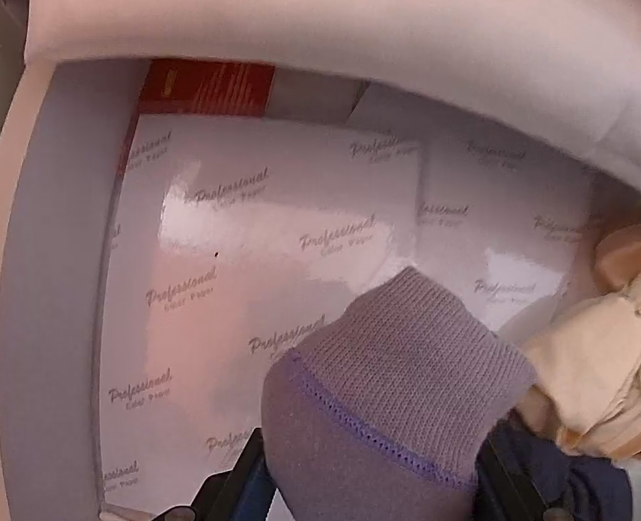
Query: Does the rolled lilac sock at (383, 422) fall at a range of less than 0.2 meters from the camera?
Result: Yes
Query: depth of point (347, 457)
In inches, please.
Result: 3.3 inches
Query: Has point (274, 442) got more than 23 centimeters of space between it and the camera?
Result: No
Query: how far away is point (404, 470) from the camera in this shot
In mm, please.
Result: 80 millimeters
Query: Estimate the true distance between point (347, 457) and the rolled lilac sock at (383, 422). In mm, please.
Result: 11 millimeters
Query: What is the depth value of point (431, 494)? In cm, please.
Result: 7.8 centimeters
